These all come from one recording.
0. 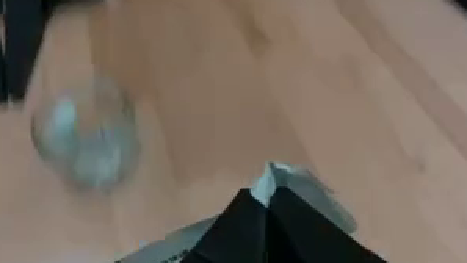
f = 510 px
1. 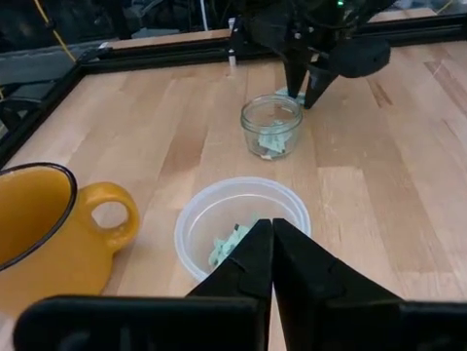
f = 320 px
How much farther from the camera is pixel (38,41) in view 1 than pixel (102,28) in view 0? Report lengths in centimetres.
250.5 centimetres.

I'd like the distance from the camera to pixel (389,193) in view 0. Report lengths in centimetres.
32.9 centimetres.

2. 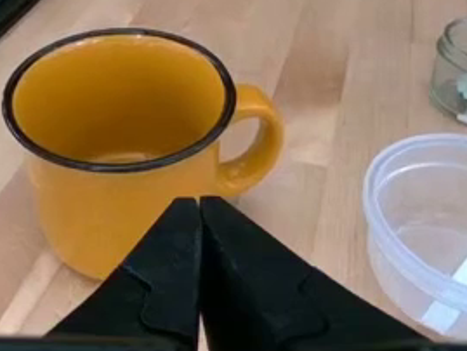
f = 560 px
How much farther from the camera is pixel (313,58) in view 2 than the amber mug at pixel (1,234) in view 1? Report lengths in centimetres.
19.9 centimetres.

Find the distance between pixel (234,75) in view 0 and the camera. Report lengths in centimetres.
43.2 centimetres.

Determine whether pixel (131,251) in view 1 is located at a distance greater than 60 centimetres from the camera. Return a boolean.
False

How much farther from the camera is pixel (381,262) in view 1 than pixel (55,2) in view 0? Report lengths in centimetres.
7.4 centimetres.

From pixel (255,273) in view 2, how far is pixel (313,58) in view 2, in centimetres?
41.3 centimetres.

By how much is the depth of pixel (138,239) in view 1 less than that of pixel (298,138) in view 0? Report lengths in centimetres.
5.6 centimetres.

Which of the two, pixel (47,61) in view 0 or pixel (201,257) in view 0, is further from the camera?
Pixel (47,61) in view 0.

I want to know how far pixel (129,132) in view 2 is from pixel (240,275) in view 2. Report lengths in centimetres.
26.6 centimetres.

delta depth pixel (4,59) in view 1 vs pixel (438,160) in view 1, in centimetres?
285.9 centimetres.

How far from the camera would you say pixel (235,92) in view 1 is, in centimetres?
50.9 centimetres.

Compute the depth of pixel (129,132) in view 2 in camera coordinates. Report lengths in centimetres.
33.0 centimetres.

